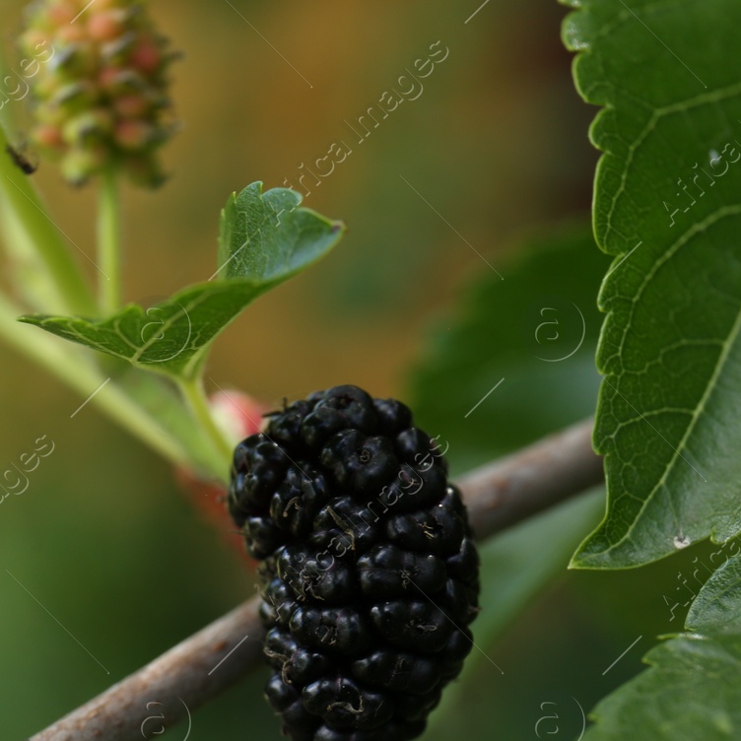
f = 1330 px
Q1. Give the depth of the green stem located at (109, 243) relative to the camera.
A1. Roughly 10.3 cm from the viewpoint.

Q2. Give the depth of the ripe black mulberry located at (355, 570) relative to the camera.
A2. Roughly 8.2 cm from the viewpoint.

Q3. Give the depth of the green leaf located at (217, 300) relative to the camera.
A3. Roughly 7.1 cm from the viewpoint.

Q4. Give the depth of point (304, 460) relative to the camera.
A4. Roughly 8.6 cm from the viewpoint.

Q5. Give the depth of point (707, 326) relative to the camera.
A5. Roughly 7.5 cm from the viewpoint.

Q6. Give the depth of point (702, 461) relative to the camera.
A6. Roughly 7.4 cm from the viewpoint.

